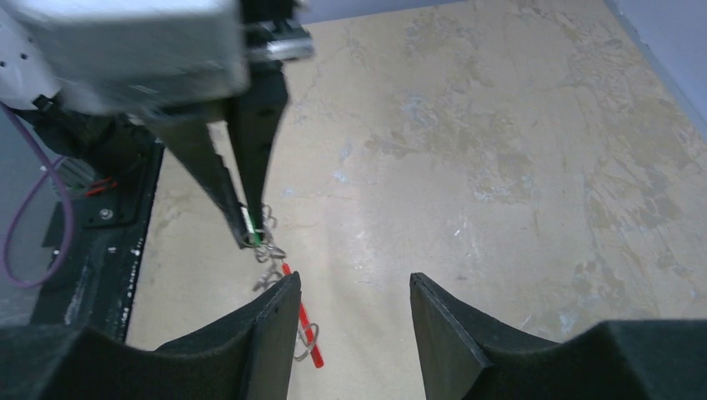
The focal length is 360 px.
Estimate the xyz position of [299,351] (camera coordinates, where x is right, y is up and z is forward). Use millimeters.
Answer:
(-62, -151, 370)

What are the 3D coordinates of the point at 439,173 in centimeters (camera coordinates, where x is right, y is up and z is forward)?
(10.1, 3.8, 45.6)

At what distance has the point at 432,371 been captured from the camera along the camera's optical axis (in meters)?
0.10

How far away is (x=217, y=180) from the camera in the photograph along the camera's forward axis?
7.00 inches

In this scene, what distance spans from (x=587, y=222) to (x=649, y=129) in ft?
0.56

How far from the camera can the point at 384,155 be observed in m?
0.48

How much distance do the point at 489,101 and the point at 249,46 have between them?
43.9 cm

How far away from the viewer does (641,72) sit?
50.6 centimetres

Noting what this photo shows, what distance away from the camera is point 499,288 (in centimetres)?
38.1

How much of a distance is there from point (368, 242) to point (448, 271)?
96 mm

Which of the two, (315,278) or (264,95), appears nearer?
(264,95)

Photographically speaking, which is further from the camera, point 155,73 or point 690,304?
point 690,304

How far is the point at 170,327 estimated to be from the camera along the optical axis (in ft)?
1.29

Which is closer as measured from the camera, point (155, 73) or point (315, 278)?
point (155, 73)

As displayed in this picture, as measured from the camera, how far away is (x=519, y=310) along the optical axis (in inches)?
14.52

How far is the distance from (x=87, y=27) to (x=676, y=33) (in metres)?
0.68

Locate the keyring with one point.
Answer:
[305, 326]

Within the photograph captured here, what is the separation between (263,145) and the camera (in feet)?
0.57
